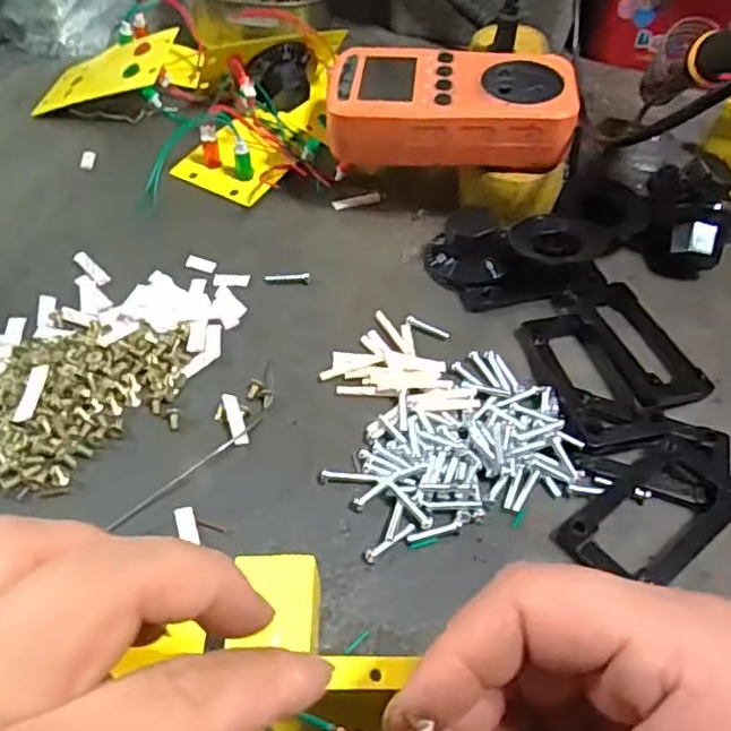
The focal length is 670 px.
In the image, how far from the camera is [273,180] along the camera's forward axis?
40.6cm

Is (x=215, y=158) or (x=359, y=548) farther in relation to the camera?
(x=215, y=158)

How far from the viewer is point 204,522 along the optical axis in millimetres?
264

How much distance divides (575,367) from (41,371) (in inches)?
9.69

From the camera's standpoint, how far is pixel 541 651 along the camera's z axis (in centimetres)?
14.4

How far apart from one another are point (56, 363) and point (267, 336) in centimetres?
9.5

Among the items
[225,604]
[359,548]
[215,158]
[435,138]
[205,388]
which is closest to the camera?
[225,604]

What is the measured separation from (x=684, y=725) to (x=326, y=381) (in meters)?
0.208

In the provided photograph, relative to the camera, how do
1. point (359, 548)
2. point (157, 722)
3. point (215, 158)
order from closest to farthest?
point (157, 722), point (359, 548), point (215, 158)

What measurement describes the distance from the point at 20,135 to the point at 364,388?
0.955ft

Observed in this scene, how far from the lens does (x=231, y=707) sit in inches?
5.17

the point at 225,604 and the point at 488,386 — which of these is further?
the point at 488,386

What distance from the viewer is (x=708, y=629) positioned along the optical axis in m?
0.135

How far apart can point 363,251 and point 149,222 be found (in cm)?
12.2

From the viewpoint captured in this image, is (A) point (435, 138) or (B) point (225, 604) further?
(A) point (435, 138)

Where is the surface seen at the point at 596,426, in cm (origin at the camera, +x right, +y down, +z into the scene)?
(10.0, 2.6, 29.2)

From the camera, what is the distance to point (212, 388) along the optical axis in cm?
30.6

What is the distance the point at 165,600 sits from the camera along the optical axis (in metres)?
0.141

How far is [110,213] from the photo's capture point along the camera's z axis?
15.02 inches

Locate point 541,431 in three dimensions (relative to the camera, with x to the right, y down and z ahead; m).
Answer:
(0.075, 0.028, 0.289)

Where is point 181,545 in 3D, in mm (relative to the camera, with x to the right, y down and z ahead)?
(-41, 41, 152)

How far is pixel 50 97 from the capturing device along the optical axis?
1.452ft

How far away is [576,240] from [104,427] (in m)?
0.244
